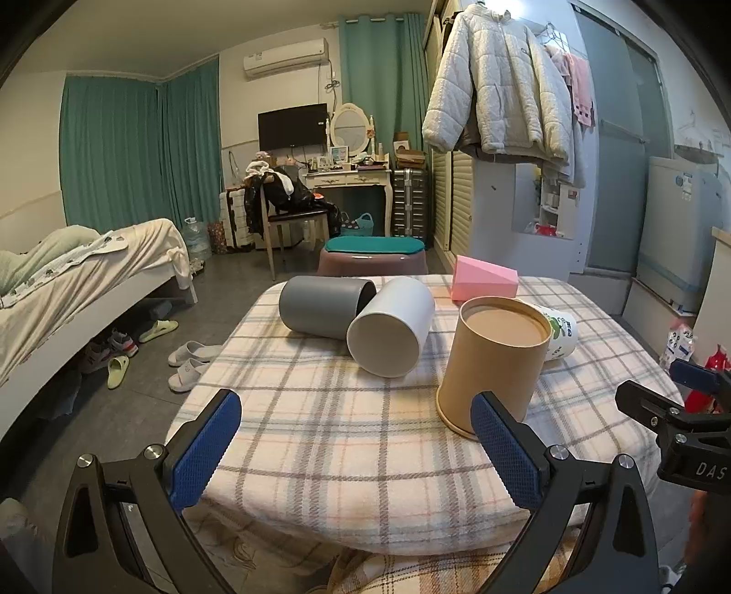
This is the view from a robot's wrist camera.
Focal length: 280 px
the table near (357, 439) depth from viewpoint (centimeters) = 20
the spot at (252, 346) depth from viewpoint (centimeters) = 32
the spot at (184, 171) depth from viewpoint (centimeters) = 270
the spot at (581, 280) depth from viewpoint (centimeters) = 120
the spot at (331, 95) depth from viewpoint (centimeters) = 214
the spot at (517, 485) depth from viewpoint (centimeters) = 6
